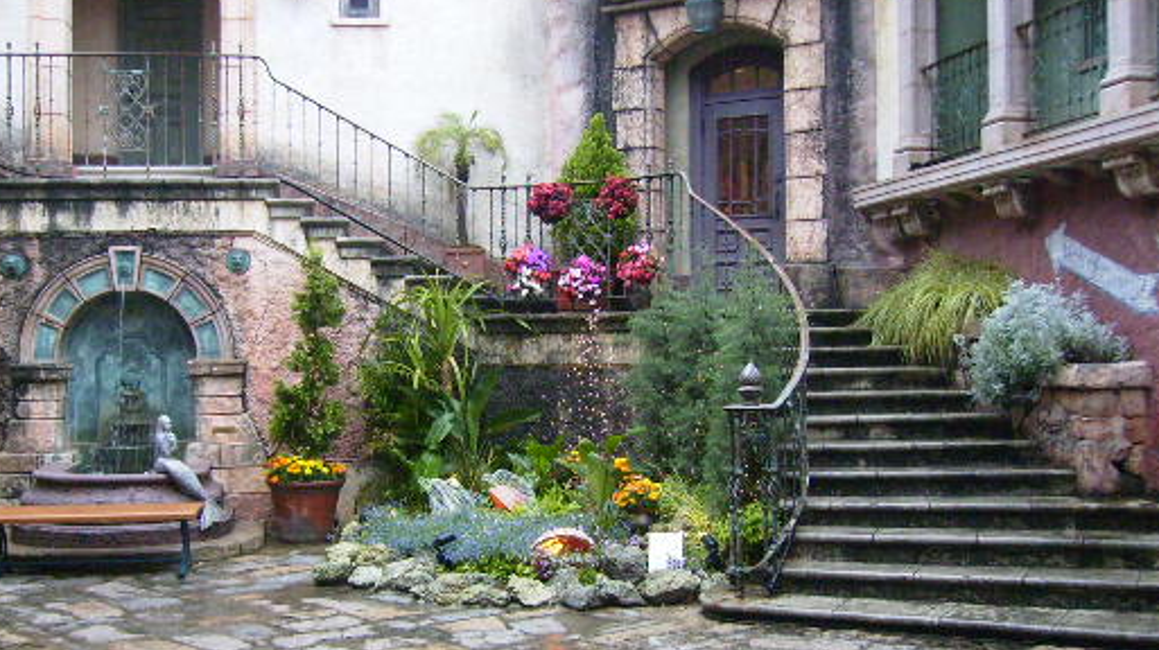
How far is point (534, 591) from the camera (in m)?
8.109
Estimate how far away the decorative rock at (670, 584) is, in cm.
807.0
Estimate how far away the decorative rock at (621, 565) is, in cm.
842.2
